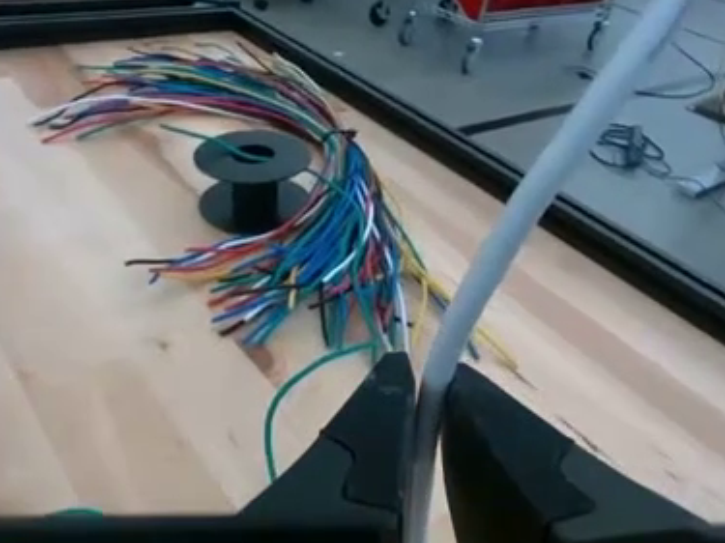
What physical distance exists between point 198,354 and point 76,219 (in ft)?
0.420

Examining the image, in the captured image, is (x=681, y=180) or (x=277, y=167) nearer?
(x=277, y=167)

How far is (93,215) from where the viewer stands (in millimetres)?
354

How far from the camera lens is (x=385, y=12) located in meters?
3.327

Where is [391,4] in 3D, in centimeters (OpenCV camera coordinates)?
(16.0, -147.2, 345.0)

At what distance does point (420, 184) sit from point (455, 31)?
10.793 feet

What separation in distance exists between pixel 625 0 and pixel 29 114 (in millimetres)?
4350

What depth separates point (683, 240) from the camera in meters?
1.972

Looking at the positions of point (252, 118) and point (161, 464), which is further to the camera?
point (252, 118)

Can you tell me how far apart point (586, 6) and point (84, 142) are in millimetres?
3450

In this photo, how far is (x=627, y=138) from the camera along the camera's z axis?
8.345 feet

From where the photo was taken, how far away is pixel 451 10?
315.5 centimetres

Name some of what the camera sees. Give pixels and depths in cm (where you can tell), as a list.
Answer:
- white cord (571, 143)
- black spool (254, 157): 36.4 cm
- black frame rail (675, 285): 35.8 cm

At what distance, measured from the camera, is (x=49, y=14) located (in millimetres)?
557

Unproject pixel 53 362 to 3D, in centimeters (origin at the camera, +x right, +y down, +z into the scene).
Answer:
(-13.2, 3.9, 26.6)

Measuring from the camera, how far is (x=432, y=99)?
2.634 metres

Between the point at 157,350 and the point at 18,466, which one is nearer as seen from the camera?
the point at 18,466

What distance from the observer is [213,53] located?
576 millimetres
